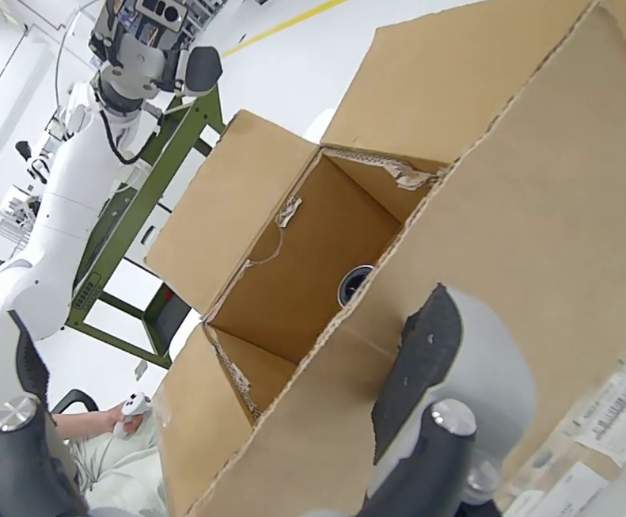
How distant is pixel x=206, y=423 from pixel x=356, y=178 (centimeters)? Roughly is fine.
29 cm

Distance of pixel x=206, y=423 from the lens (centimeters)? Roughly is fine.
32 cm

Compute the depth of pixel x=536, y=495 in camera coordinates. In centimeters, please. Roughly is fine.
20 cm

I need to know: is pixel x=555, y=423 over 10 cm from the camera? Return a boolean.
true

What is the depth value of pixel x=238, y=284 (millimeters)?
405 mm

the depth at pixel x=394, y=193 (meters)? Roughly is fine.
0.39 m

